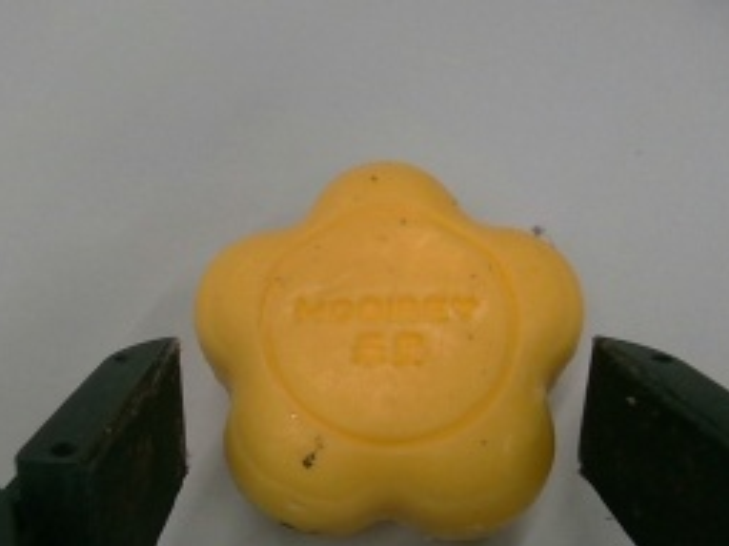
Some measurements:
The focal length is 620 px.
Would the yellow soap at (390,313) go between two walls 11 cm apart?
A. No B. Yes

B.

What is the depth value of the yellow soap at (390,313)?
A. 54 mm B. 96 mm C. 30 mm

B.

